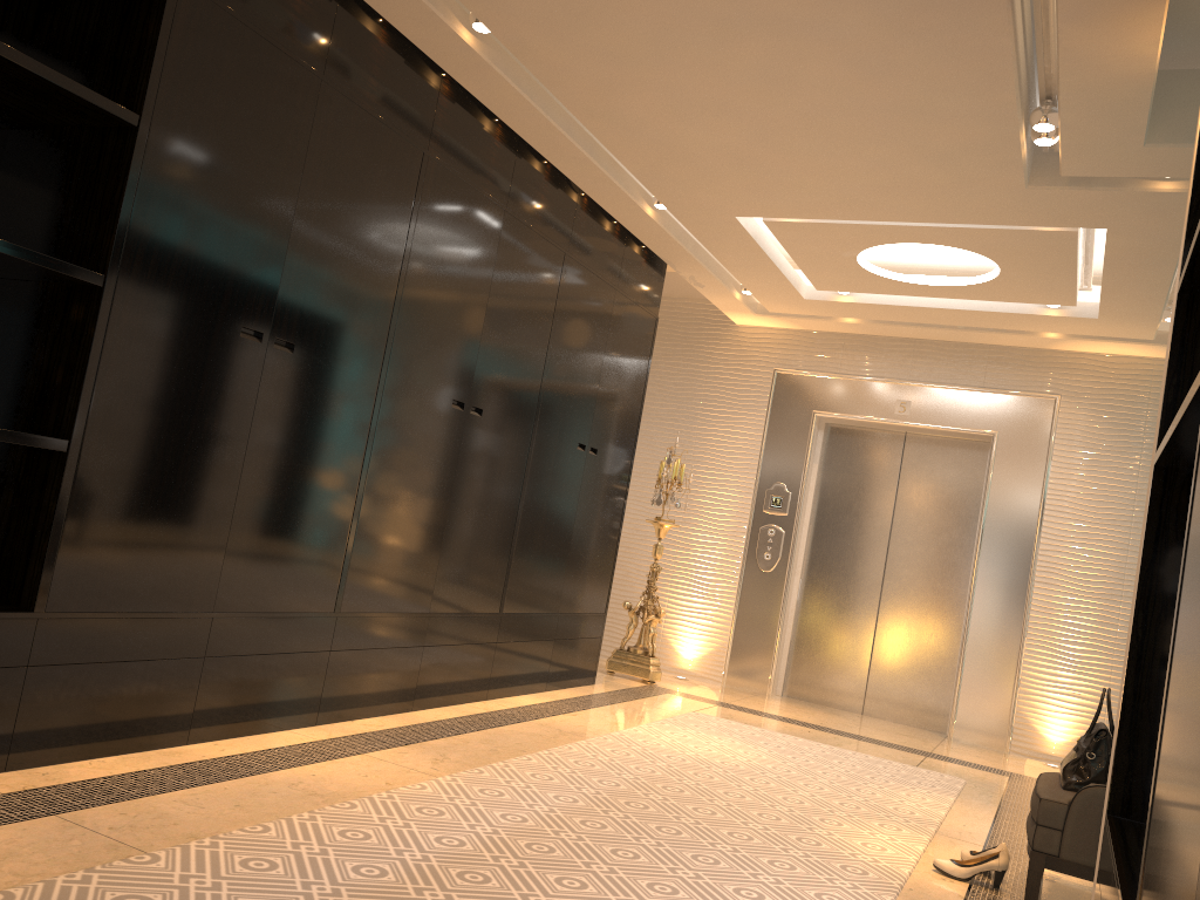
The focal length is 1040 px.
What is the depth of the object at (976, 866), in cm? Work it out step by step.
Edge pixels: (935, 867), (1009, 853)
True span: about 25.6 cm
Span in pixels = sqrt((1009 - 935)^2 + (867 - 853)^2) = 75 px
Distance from the camera = focal length * true span / span in pixels = 1040 * 25.6 / 75 = 355.0 cm
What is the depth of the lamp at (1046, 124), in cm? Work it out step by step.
Edge pixels: (1047, 100), (1050, 147)
True span: about 17.6 cm
Span in pixels = sqrt((1050 - 1047)^2 + (147 - 100)^2) = 47 px
Distance from the camera = focal length * true span / span in pixels = 1040 * 17.6 / 47 = 389.4 cm
